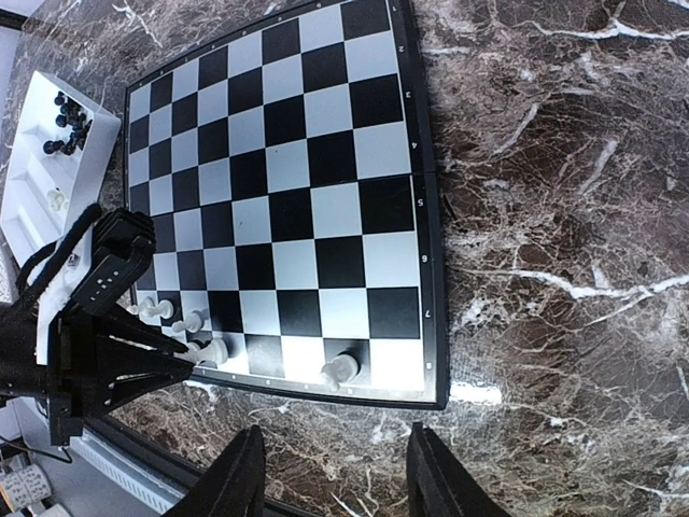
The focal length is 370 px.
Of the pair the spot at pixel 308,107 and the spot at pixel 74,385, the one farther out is the spot at pixel 308,107.
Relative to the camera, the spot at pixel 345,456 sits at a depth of 253 millimetres.
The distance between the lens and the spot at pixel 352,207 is 219 millimetres.
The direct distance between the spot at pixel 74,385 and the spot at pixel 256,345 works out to 130 millimetres.
